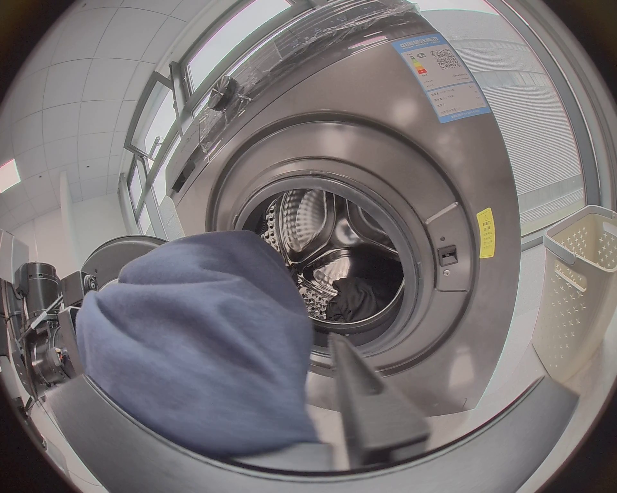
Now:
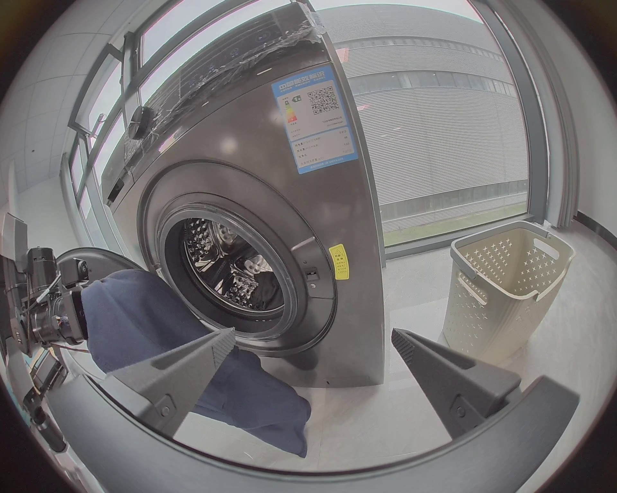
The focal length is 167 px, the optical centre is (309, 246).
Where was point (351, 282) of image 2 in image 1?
[493, 262]
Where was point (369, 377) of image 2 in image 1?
[462, 402]
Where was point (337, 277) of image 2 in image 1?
[482, 255]
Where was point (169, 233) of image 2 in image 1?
[249, 217]
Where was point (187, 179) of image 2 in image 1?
[286, 143]
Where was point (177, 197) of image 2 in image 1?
[268, 167]
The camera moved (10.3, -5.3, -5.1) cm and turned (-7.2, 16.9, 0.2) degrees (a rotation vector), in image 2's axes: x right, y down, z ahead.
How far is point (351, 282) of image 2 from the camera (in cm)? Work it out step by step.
Match in image 1: (493, 262)
Lens distortion: too large to triangulate
Depth by eye ≈ 23.3 cm
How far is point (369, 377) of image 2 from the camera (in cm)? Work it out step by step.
Match in image 1: (462, 402)
Lens distortion: too large to triangulate
Depth by eye ≈ 36.4 cm
